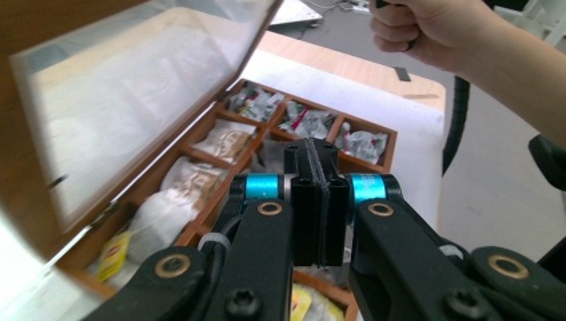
(1) So how far is the surface at (361,220) from the surface at (489,163) in millimetres?
Solution: 1701
(2) How far back from the lens is the surface at (28,236) in millimetres?
Solution: 145
(3) Find the distance between the surface at (28,236) and the surface at (550,150). Report lengths in millimetres.
Solution: 510
(4) What is the depth value of the surface at (361,220) in millimetres?
Solution: 73
(5) What's the length of the vector from the surface at (361,102) to the surface at (272,54) in millimetres?
Solution: 190
(6) Is distance camera to the surface at (272,54) smaller than 1000 mm? Return a boolean.
Solution: True
